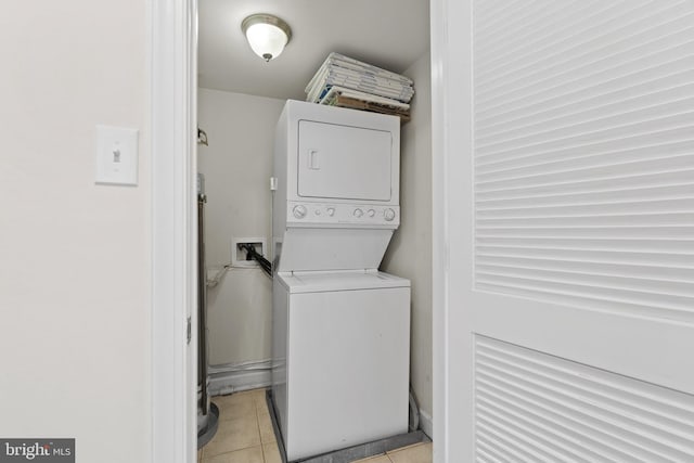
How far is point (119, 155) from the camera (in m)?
0.715
